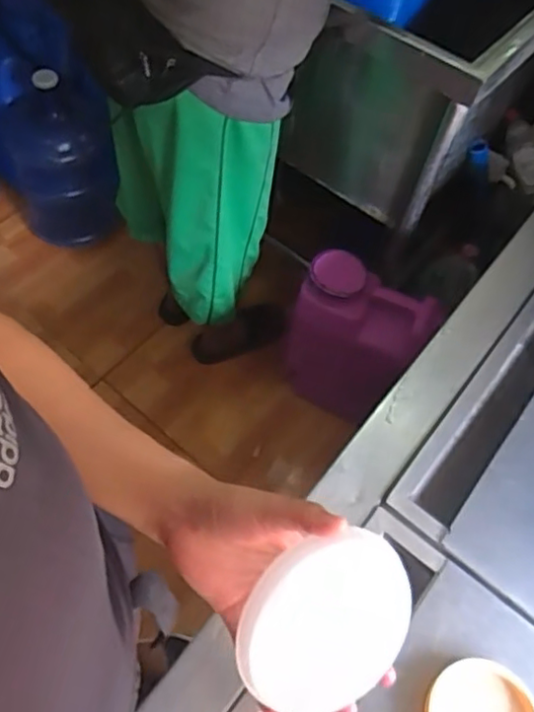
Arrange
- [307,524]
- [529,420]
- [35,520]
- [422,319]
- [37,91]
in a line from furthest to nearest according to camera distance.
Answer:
[37,91], [422,319], [529,420], [307,524], [35,520]

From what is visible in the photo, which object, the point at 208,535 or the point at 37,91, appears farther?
the point at 37,91

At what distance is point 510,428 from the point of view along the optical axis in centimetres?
91.0

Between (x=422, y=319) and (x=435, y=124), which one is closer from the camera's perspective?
(x=435, y=124)

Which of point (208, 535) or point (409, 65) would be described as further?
point (409, 65)

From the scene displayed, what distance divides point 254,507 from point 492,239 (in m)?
1.377

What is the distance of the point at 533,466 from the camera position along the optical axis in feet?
2.910

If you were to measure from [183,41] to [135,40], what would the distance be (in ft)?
0.264

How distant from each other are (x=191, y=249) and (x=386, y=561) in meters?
0.890

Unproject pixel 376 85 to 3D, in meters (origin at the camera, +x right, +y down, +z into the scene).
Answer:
(0.190, -0.469, 1.075)

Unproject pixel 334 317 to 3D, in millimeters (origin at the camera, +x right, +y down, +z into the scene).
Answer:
(137, -80, 1288)

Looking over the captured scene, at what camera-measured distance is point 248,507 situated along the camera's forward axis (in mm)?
385

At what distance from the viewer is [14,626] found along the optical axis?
21.7 centimetres

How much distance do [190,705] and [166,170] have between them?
2.583ft

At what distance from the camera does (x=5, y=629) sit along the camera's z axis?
0.214 metres

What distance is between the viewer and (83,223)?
1.667 meters

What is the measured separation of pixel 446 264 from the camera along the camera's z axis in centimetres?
157.2

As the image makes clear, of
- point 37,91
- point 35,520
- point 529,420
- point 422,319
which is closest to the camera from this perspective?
point 35,520

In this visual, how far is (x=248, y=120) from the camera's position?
0.985 m

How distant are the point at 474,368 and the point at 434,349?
0.065 metres

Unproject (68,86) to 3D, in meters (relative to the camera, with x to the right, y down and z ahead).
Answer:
(-0.487, -0.663, 1.502)

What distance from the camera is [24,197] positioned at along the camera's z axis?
1653 mm

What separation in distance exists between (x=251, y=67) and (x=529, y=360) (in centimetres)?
62.8
